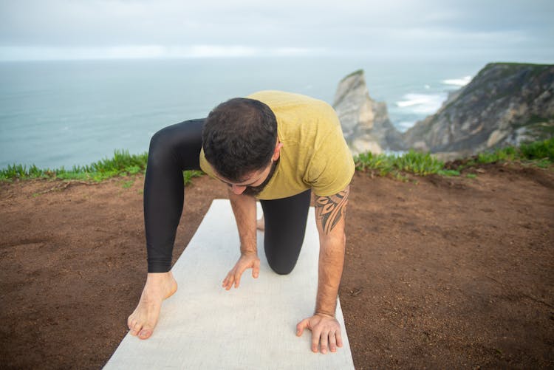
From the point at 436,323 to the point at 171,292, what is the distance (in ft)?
4.52

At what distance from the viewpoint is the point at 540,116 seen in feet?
45.8

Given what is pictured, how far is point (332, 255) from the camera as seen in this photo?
131cm

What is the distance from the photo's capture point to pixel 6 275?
1.87m

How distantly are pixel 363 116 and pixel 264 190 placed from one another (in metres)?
33.9

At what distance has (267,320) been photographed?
1.54 metres

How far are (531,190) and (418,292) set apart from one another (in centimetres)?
229

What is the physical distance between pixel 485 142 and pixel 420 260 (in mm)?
19100

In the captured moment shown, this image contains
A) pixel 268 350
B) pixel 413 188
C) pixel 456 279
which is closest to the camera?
pixel 268 350

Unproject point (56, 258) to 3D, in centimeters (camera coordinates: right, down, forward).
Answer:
(-143, 48, 204)

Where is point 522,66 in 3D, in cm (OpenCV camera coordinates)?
(1219, -587, 1570)

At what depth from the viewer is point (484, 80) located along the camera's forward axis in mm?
18969

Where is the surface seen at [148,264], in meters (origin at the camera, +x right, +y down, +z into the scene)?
(-0.60, 0.37, 1.47)

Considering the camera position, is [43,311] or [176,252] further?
[176,252]

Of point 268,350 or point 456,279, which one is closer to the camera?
point 268,350

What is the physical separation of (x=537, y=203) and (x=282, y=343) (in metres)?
2.89

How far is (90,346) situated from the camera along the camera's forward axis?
1439 mm

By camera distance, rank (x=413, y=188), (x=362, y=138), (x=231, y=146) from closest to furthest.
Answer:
(x=231, y=146) < (x=413, y=188) < (x=362, y=138)

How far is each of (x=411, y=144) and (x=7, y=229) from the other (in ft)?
96.6

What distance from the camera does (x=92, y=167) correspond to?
3.49 metres

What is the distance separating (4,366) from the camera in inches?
51.6

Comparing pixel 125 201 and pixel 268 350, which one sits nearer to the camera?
pixel 268 350

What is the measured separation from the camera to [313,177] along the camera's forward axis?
47.7 inches
